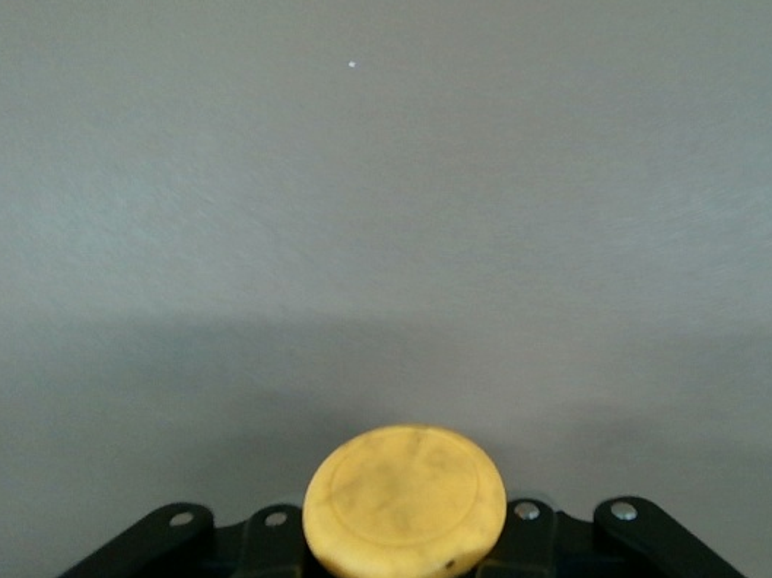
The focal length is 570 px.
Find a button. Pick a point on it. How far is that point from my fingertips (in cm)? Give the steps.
Where the fingertips would meet: at (419, 464), depth ≈ 16.4 cm
Button: at (403, 513), depth ≈ 9.9 cm
Forward = object depth - fingertip depth = 9.9 - 16.4 = -6.5 cm
Right of the fingertips ≈ 0.1 cm
Down from the fingertips ≈ -1.5 cm
Total distance = sqrt(forward^2 + right^2 + down^2) = sqrt((-6.5)^2 + 0.1^2 + (-1.5)^2) = 6.7 cm
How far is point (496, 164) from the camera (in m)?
0.235
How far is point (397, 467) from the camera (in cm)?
10.8
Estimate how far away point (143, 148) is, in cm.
24.9
